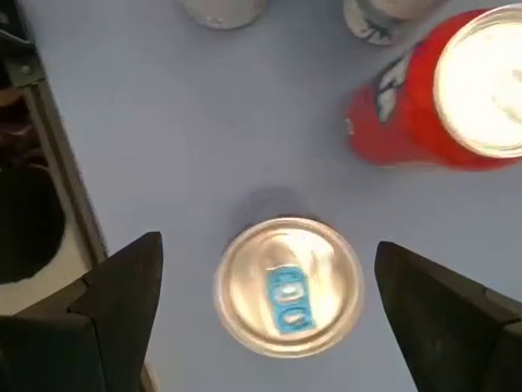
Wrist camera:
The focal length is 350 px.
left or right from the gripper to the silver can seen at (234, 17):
left
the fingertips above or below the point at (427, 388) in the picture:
above
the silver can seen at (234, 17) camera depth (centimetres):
24.9
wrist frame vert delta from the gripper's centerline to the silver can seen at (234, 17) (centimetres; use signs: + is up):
+8.7
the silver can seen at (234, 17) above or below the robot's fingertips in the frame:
above
